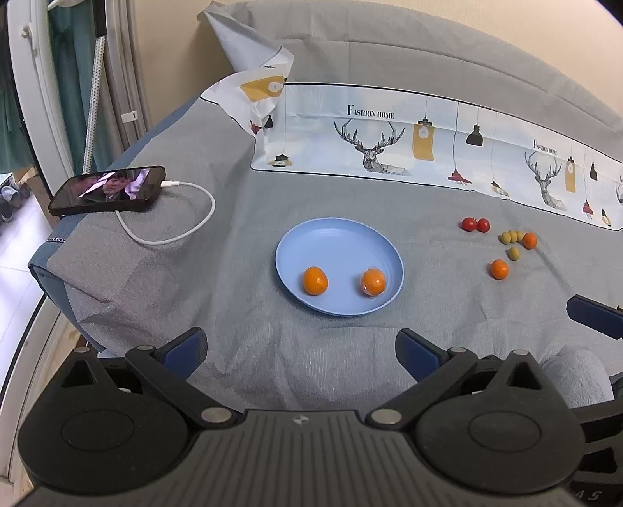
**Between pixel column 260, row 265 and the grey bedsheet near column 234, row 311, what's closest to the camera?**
grey bedsheet near column 234, row 311

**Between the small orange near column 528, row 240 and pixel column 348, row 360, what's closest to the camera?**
pixel column 348, row 360

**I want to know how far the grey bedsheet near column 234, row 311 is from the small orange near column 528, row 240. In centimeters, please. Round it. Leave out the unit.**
62

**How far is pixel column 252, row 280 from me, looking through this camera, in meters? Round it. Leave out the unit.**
0.42

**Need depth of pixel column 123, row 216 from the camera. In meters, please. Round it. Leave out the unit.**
0.27

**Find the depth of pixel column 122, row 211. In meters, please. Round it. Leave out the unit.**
0.28

